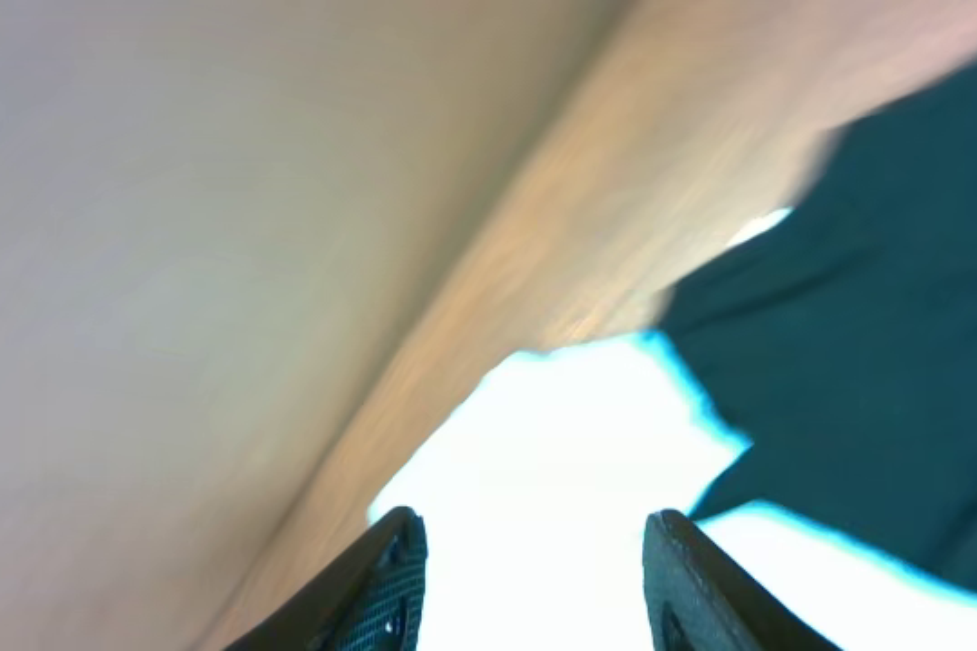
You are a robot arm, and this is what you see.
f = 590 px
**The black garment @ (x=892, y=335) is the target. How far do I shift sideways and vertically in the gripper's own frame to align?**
22.2 cm to the right, 8.6 cm down.

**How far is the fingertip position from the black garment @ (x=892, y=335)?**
About 34.9 cm.

